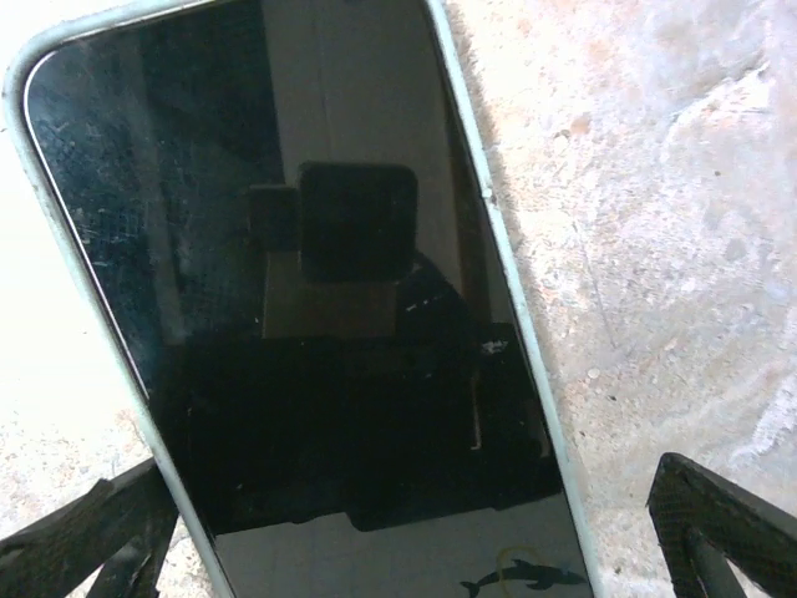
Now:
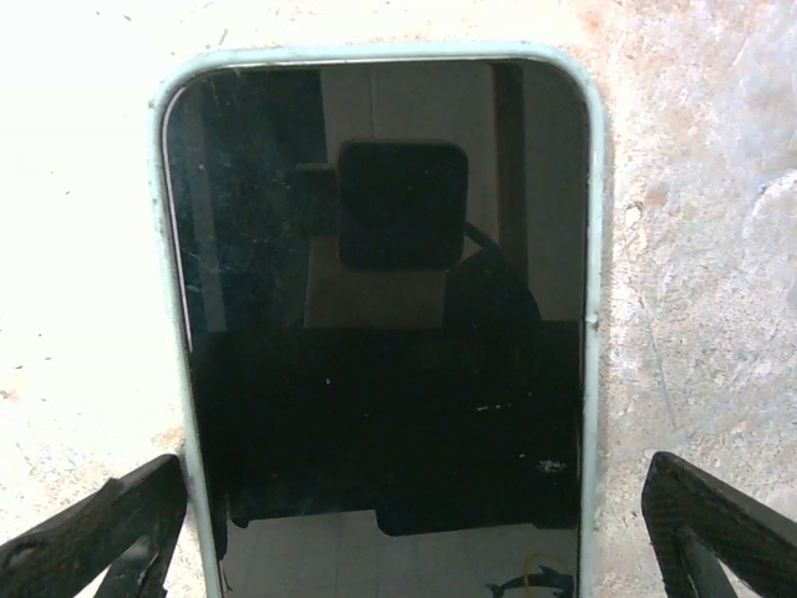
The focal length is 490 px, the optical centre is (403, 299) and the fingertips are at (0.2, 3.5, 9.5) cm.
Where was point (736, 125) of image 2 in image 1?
[647, 57]
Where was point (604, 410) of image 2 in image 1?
[548, 333]
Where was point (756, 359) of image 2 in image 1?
[682, 277]
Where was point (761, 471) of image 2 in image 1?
[694, 385]
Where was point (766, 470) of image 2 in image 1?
[698, 383]
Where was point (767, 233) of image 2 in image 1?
[682, 158]
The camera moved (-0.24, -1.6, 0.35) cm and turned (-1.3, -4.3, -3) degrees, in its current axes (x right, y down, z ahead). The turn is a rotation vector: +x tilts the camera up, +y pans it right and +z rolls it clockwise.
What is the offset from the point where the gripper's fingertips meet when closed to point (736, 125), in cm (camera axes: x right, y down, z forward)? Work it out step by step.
Same point in image 1: (647, 57)
Lens distortion: small
Without the rotation = (647, 57) rotated by (1.3, 4.3, 3) degrees = (712, 47)
Parallax in y = 47 - 125 = -78 px
Pixels from centre = 47 - 299 = -252 px
Depth = (focal length * move down - pixels from centre * move ahead) / parallax = (490 * (-1.6) - (-252) * 0.35) / (-78) = (-784 - (-88.2)) / (-78) = -695.8 / (-78) = 8.9 cm
Right of the camera = (x - centre x) * depth / focal length = (736 - 403) * 8.9 / 490 = 6.0 cm
Down from the camera = (y - centre y) * depth / focal length = (125 - 299) * 8.9 / 490 = -3.2 cm
Offset = (right, down, depth) - fingertips = (6.0, -3.2, 8.9) - (0.2, 3.5, 9.5) = (5.8, -6.7, -0.6) cm
Between the fingers? no
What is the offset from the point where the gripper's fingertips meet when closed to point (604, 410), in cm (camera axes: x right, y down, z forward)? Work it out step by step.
Same point in image 1: (548, 333)
Lens distortion: small
Without the rotation = (548, 333) rotated by (1.3, 4.3, 3) degrees = (587, 331)
Parallax in y = 331 - 410 = -79 px
Pixels from centre = 331 - 299 = 32 px
Depth = (focal length * move down - pixels from centre * move ahead) / parallax = (490 * (-1.6) - 32 * 0.35) / (-79) = (-784 - 11.2) / (-79) = -795.2 / (-79) = 10.1 cm
Right of the camera = (x - centre x) * depth / focal length = (604 - 403) * 10.1 / 490 = 4.1 cm
Down from the camera = (y - centre y) * depth / focal length = (410 - 299) * 10.1 / 490 = 2.3 cm
Offset = (right, down, depth) - fingertips = (4.1, 2.3, 10.1) - (0.2, 3.5, 9.5) = (3.9, -1.2, 0.6) cm
Between the fingers? maybe
